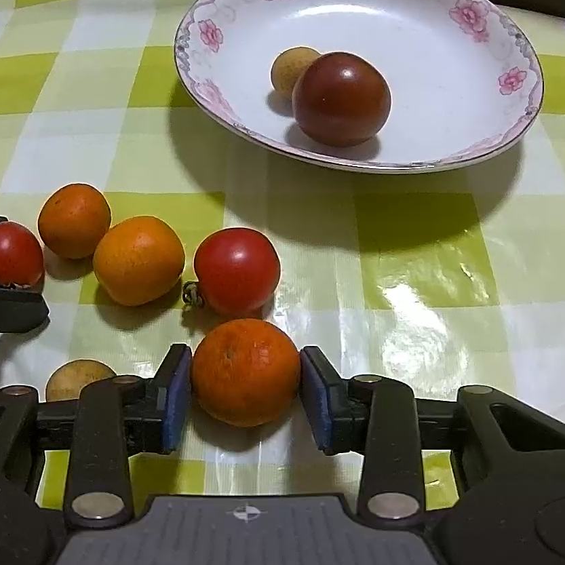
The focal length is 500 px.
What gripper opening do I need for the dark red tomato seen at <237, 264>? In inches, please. That'd be about 1.2 in.
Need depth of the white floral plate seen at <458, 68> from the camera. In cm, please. About 24.4 cm.
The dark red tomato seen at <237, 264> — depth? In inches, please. The dark red tomato seen at <237, 264> sits about 6.5 in away.
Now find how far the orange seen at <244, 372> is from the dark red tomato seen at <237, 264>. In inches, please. I get 1.9 in.
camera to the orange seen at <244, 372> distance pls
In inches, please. The camera is 4.9 in from the orange seen at <244, 372>.
